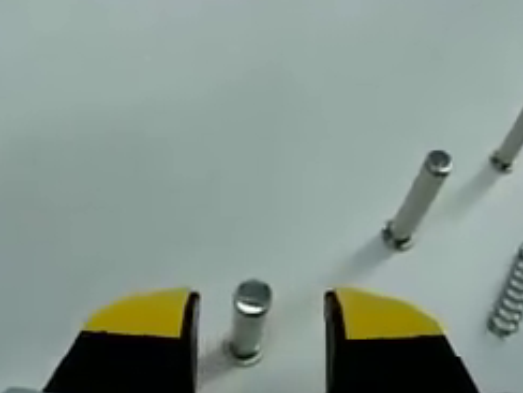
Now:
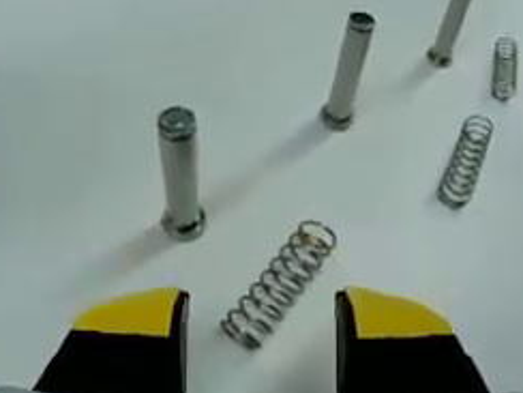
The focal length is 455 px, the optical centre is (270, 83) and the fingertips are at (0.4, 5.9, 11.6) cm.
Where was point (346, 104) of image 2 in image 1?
[410, 227]
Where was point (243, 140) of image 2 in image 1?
[303, 256]
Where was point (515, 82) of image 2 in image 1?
out of view
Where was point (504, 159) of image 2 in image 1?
out of view
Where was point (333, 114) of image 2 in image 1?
[395, 234]
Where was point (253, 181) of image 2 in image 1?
[312, 304]
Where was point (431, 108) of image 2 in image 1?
[489, 224]
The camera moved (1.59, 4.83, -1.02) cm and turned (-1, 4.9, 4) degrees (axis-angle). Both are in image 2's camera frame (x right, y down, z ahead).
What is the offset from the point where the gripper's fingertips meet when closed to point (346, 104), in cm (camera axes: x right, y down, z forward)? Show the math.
Same point in image 1: (410, 227)
Lens distortion: too large to triangulate
Depth by eye: about 20.8 cm
Right of the camera = (x - centre x) * depth / focal length = (346 - 270) * 20.8 / 455 = 3.5 cm
Down from the camera = (y - centre y) * depth / focal length = (104 - 83) * 20.8 / 455 = 1.0 cm
From the fingertips = (right, down, depth) - fingertips = (3.5, 1.0, 20.8) - (0.4, 5.9, 11.6) = (3.1, -4.9, 9.2) cm
If I closed now, would that point be between the fingertips? no
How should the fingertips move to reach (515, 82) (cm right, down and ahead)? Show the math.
Same point in image 1: out of view, so can't triangulate
Depth by eye: about 24.7 cm
Right of the camera: about 14.8 cm
Down from the camera: about 0.0 cm
From the fingertips = (right, down, depth) - fingertips = (14.8, 0.0, 24.7) - (0.4, 5.9, 11.6) = (14.4, -5.9, 13.1) cm
If I closed now, would that point be between the fingertips? no
